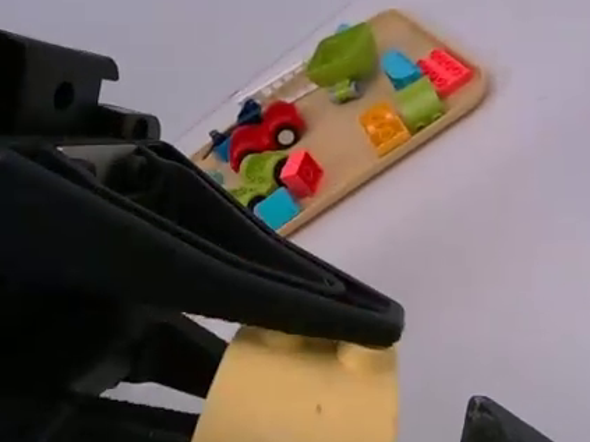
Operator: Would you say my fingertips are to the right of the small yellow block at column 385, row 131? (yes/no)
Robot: no
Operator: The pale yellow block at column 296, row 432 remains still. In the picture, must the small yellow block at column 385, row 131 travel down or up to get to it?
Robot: down
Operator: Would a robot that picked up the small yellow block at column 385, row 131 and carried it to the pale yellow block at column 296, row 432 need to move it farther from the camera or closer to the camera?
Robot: closer
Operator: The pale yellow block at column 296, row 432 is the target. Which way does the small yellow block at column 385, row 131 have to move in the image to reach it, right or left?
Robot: left
